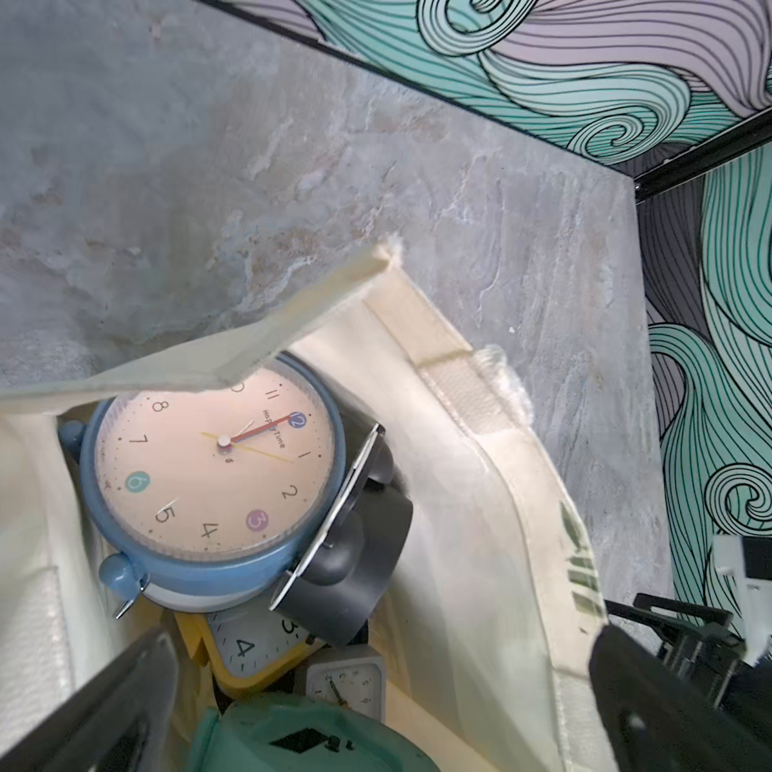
Q1. Checking: how far is the blue-rimmed clock located at 214,467 from my camera right now?
A1. ~208 mm

Q2. Give the lateral move that would center the gripper on the blue-rimmed clock located at 214,467.
A2. 81 mm to the left

